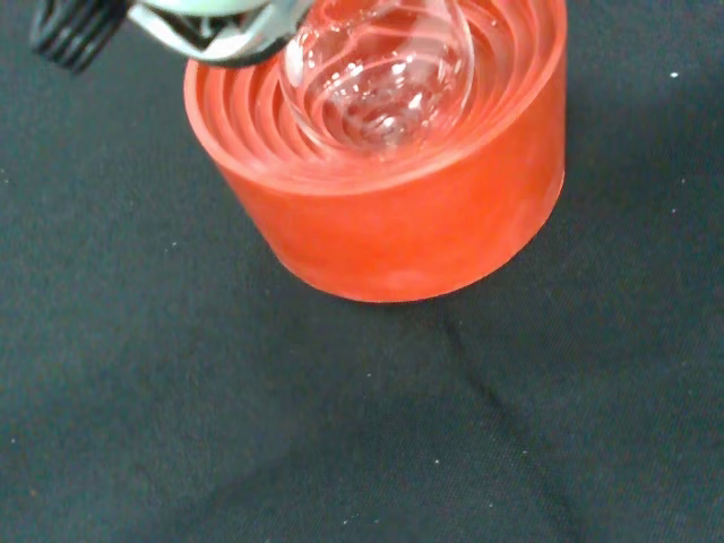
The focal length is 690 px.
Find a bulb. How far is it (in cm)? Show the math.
Position in the image: (376, 72)
Endpoints: (279, 78), (472, 78)
Span in the image = 472 − 279 = 193 px
Physical span ≈ 4.8 cm
Distance from the camera = focal length × physical span / span in the image = 690 × 4.8 / 193 = 17.2 cm
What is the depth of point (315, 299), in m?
0.196
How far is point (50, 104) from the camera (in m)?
0.259
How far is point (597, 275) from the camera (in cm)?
18.2
